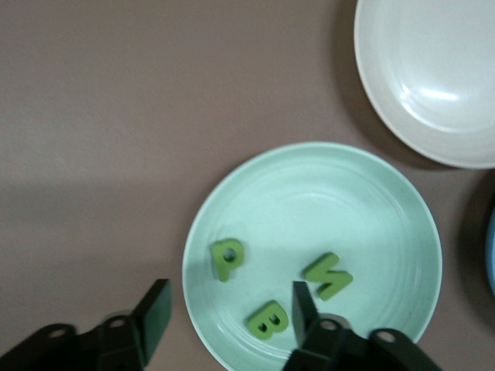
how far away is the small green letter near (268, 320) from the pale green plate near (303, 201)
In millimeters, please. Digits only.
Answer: 98
